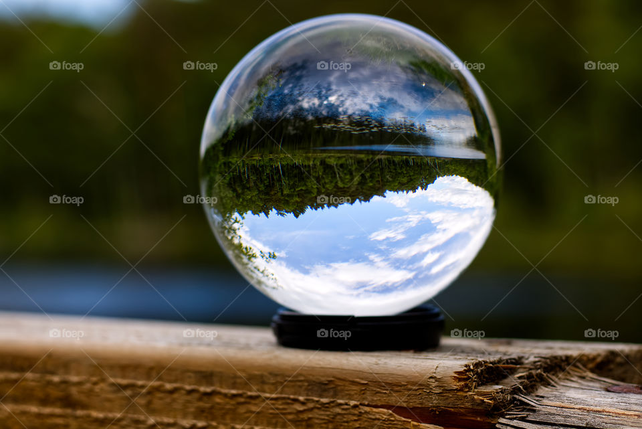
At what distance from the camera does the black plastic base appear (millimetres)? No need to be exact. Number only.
241
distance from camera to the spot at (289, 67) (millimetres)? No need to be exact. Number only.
239
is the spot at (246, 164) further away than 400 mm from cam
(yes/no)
No.
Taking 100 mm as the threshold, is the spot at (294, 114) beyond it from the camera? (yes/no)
Yes.
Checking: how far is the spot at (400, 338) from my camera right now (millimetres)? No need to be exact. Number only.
244
